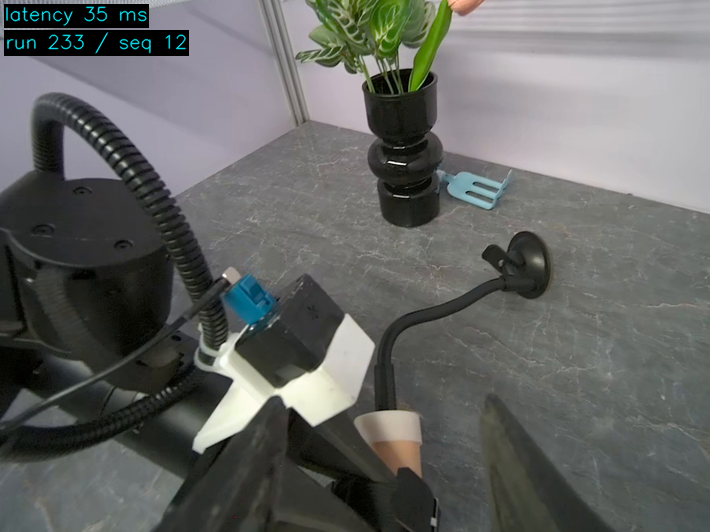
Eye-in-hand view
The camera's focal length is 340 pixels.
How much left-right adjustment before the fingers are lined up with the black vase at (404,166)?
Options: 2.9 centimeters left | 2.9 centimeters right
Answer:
2.9 centimeters right
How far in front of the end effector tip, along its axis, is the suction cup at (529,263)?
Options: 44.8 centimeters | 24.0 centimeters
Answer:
24.0 centimeters
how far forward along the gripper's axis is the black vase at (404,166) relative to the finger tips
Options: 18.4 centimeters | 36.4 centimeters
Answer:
36.4 centimeters
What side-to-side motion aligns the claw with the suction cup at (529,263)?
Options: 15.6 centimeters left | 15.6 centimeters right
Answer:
15.6 centimeters right
